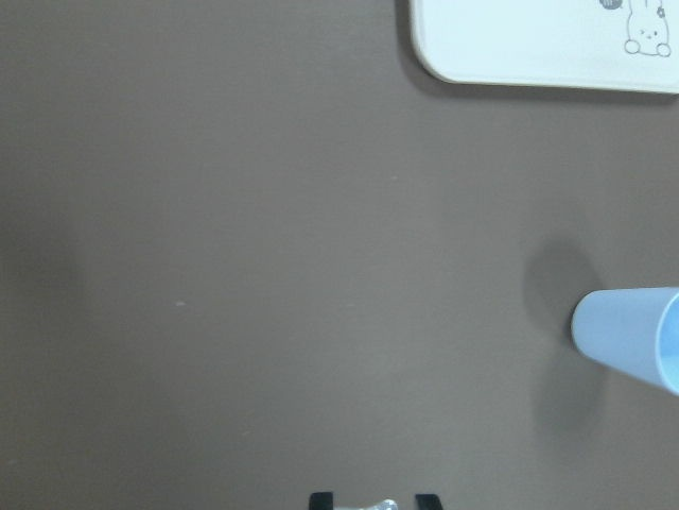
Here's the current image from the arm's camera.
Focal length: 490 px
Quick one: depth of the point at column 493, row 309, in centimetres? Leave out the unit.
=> 37.9
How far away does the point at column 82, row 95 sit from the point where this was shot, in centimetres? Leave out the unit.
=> 27.2
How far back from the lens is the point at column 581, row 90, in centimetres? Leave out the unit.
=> 40.7
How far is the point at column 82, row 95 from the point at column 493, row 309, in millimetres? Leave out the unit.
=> 310
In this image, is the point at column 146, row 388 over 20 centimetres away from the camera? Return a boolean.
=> True
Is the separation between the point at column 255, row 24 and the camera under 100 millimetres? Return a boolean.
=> False
